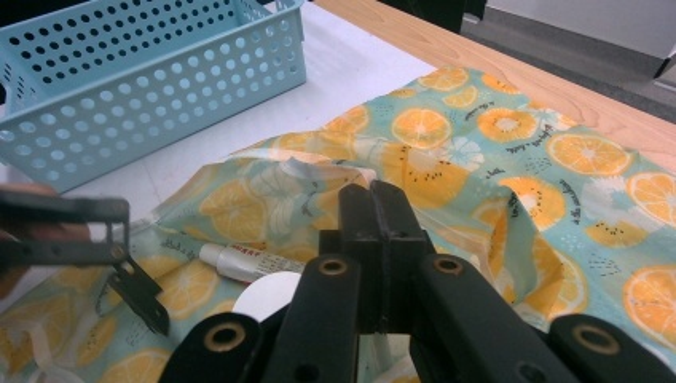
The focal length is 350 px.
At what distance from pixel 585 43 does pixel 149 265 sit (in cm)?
172.0

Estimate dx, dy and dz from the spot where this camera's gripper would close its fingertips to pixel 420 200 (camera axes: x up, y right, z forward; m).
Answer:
(0.002, 0.034, 0.066)

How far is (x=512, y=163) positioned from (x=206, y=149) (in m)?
0.27

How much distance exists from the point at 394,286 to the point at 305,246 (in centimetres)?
12.6

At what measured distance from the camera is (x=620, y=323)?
190 millimetres

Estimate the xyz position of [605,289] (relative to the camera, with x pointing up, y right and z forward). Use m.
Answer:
(-0.058, 0.157, 0.201)

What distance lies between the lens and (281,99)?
36.5cm

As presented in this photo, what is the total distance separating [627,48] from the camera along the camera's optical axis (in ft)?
4.18

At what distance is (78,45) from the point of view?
0.41m

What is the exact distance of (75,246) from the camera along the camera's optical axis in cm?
15.9

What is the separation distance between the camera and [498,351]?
0.05 m

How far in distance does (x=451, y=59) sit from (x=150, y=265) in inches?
14.74

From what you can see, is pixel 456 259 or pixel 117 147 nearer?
pixel 456 259

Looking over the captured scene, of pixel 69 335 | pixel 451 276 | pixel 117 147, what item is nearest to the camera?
pixel 451 276

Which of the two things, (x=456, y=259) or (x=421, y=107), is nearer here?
(x=456, y=259)

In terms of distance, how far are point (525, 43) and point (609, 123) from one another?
1.46 meters

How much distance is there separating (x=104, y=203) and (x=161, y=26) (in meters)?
0.36

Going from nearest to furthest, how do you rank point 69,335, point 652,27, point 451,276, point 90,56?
point 451,276 < point 69,335 < point 90,56 < point 652,27

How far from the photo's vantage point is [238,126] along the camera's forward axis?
13.55 inches

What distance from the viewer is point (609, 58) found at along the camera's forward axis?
132.6 centimetres

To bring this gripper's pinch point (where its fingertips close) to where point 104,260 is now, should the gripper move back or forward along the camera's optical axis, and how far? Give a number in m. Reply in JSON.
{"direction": "forward", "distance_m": 0.052}

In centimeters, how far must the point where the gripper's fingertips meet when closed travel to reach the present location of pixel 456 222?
7.9

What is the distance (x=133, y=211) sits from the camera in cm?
29.0

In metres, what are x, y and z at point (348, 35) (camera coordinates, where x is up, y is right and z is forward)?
(0.196, 0.014, 0.437)

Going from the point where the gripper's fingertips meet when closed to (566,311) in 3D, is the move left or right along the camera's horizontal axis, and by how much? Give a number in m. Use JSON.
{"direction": "right", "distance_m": 0.122}

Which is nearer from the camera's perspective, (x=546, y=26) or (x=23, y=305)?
(x=23, y=305)

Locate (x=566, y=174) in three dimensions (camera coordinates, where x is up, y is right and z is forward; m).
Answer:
(0.011, 0.162, 0.243)
